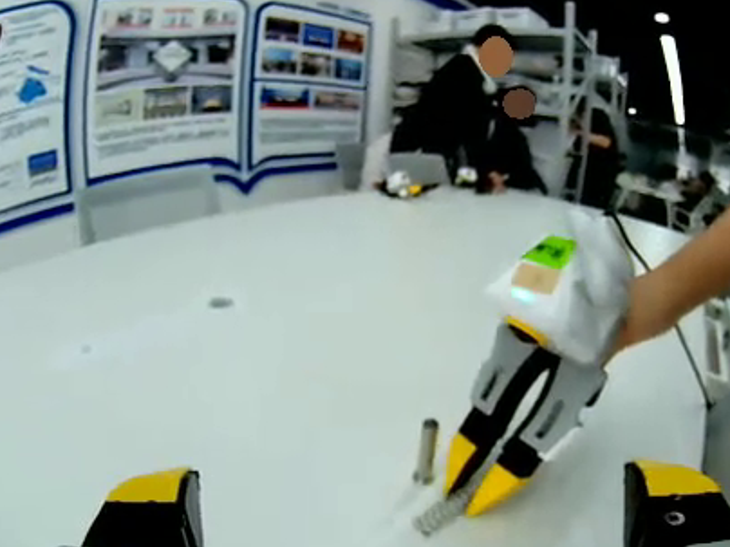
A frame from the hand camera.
Prompt: Out of the surface at (535, 224) and the surface at (570, 76), which is closer in?
Response: The surface at (535, 224).

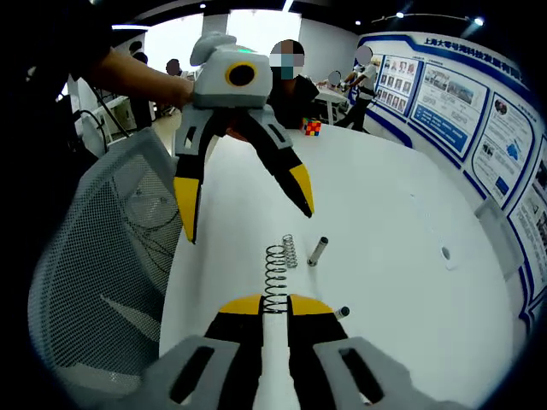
Prompt: Out of the surface at (408, 198) and the surface at (310, 204), which is closer in?
Response: The surface at (310, 204).

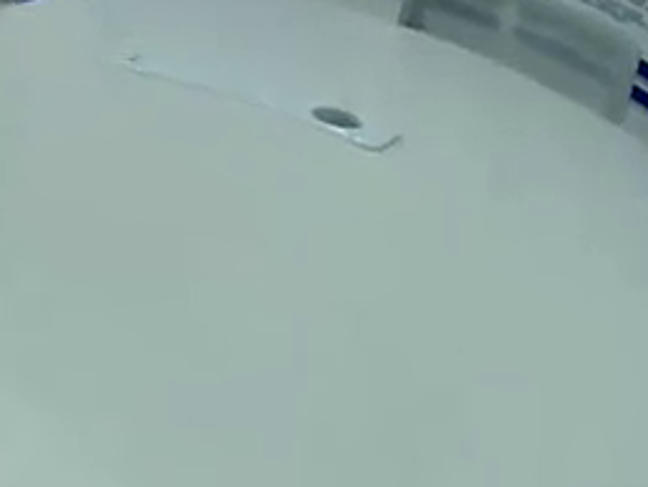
Prompt: Out of the surface at (276, 165) and the surface at (220, 205), which is closer in?
Response: The surface at (220, 205).

